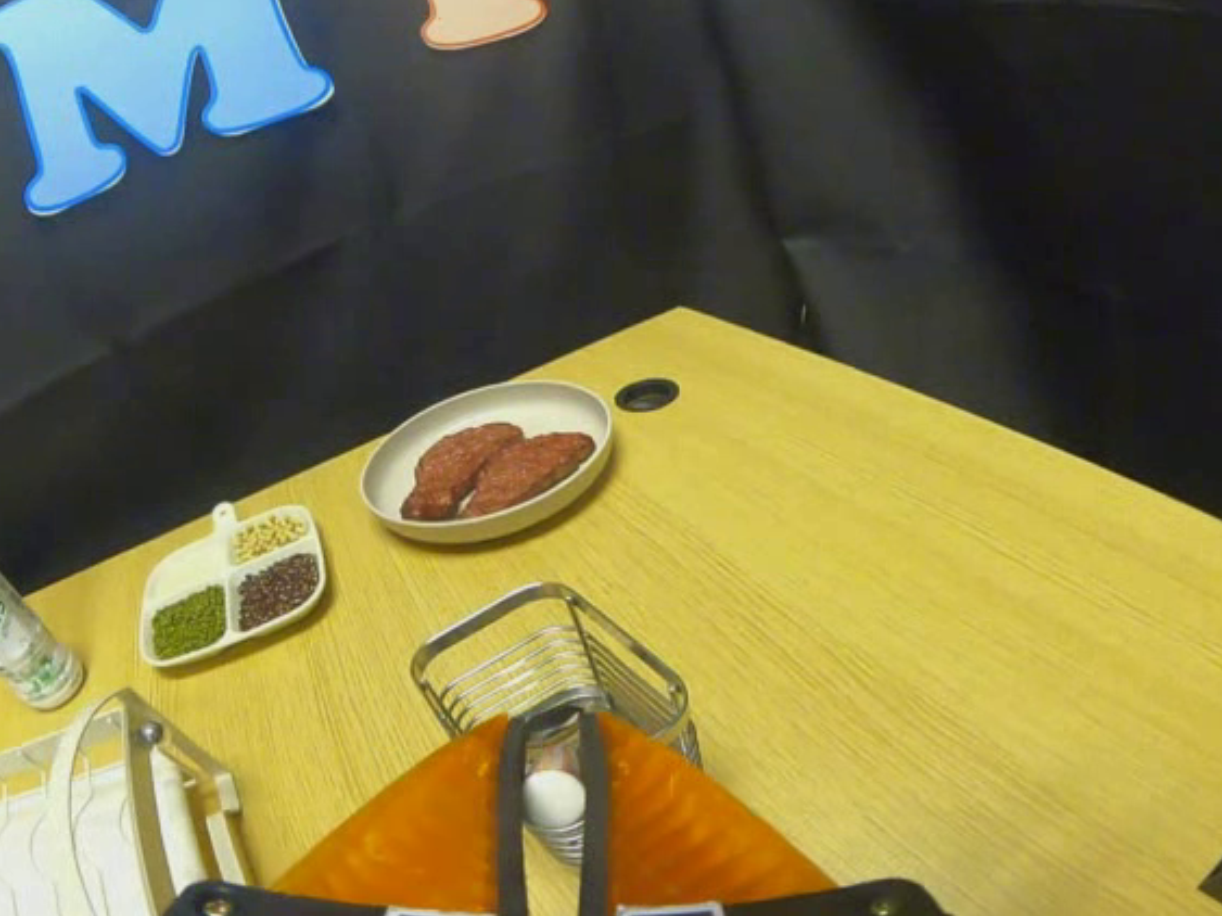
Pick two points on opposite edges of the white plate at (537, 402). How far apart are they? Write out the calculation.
Physical size ≈ 18.9 cm
Edges: (368, 503), (613, 421)
Size in the image = √((613 − 368)² + (503 − 421)²) = 258 px
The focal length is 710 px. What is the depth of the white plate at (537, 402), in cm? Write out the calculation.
Depth = focal length × physical size / size in the image = 710 × 18.9 / 258 = 52.0 cm
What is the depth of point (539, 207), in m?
0.802
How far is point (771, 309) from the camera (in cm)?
92.0
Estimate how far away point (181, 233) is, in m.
0.619
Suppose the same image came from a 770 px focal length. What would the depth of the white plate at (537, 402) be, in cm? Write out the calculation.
Depth = focal length × physical size / size in the image = 770 × 18.9 / 258 = 56.4 cm
